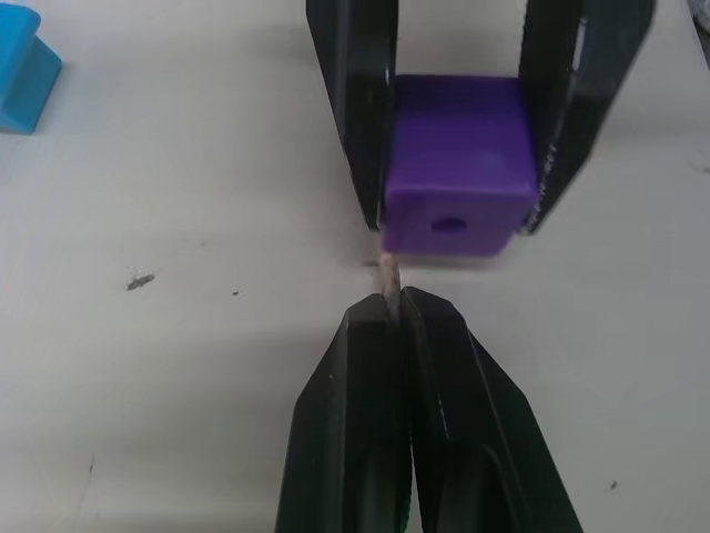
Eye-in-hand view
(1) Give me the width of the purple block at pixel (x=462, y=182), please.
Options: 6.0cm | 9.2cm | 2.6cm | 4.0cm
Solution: 2.6cm
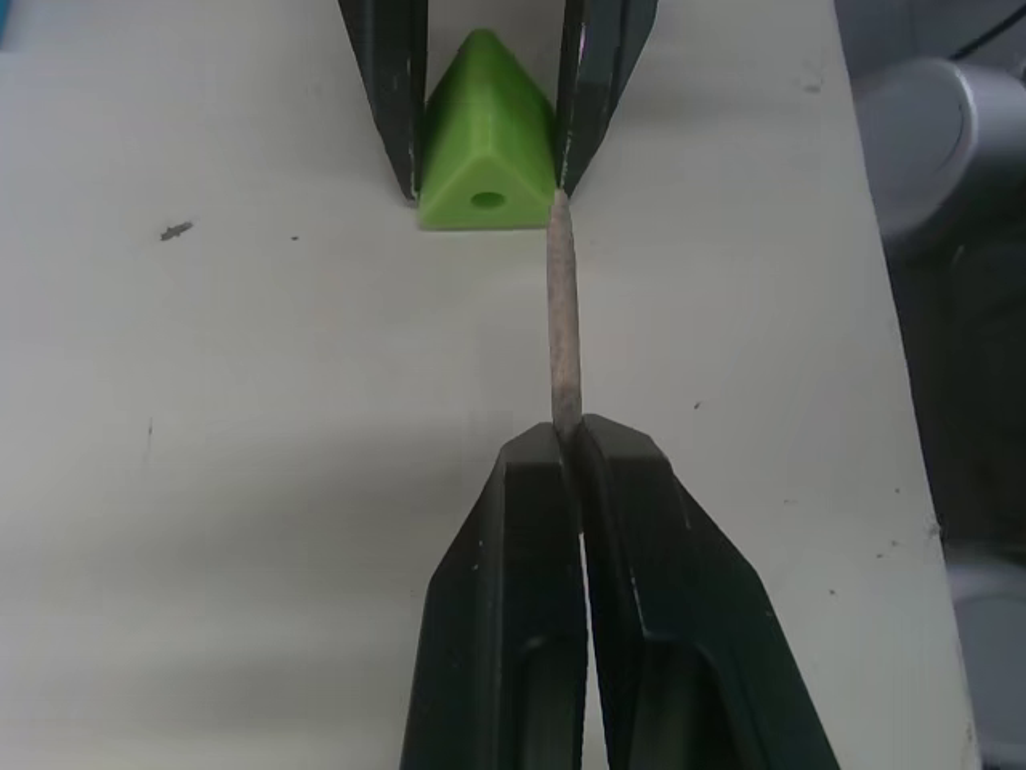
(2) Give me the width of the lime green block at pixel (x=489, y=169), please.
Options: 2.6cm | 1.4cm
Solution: 2.6cm
